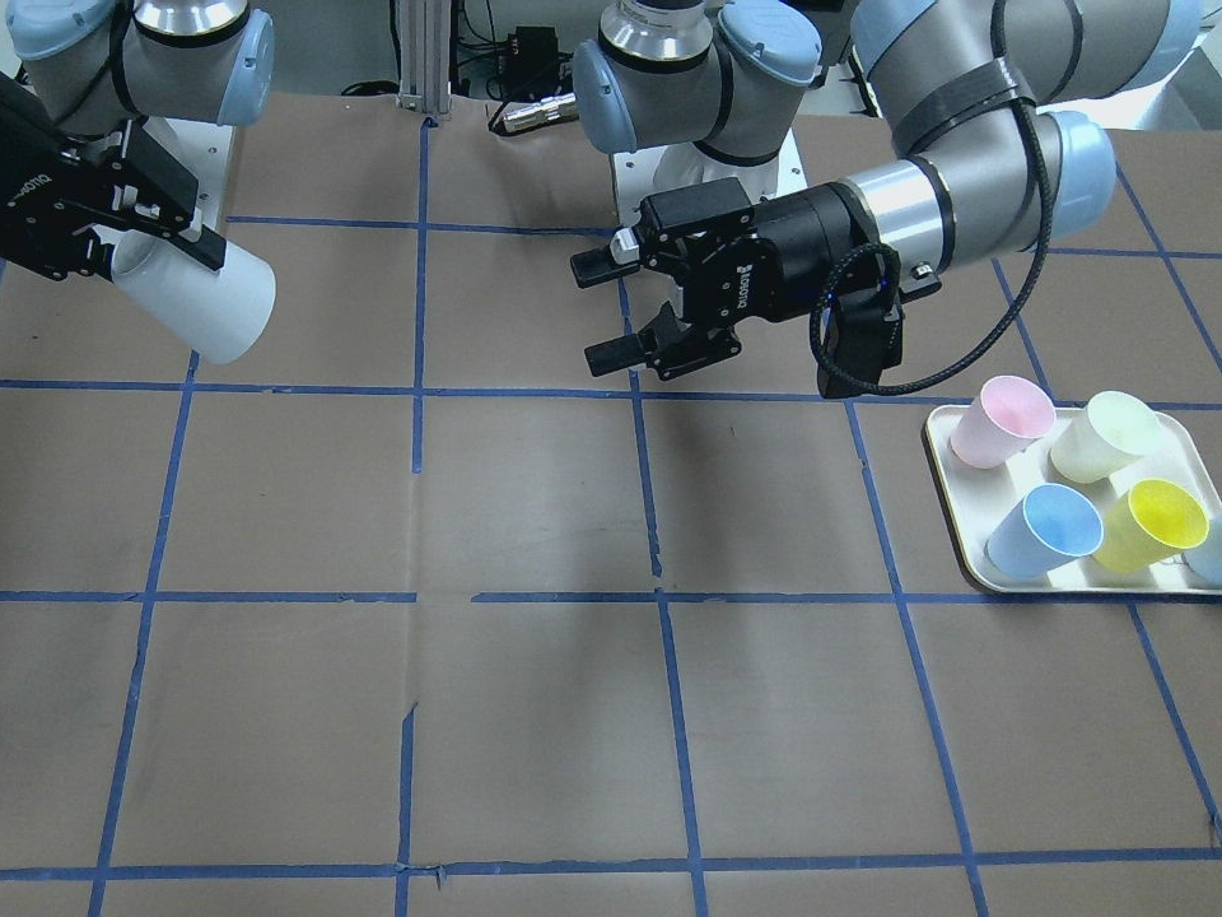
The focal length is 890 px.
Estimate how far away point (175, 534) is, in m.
0.871
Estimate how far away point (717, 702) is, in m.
0.815
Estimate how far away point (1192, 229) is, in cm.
114.9
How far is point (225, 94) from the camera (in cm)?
92.0
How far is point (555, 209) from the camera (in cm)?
110.3
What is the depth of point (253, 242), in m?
1.059
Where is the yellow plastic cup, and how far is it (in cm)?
(1153, 521), 88.2 cm
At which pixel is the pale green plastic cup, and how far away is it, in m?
(1114, 431), 0.922 m
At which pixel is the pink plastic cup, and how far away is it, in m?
(1010, 414), 0.938 m
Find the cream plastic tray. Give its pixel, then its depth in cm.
(1129, 530), 84.9 cm
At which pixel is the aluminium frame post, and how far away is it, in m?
(423, 26), 1.093 m
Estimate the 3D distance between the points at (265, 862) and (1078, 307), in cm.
110.2
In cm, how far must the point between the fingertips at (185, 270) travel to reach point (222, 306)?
3.8
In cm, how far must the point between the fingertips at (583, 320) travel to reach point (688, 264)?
7.7
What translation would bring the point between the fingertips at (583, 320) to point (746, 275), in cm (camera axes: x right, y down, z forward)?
9.9, -2.5, -1.6
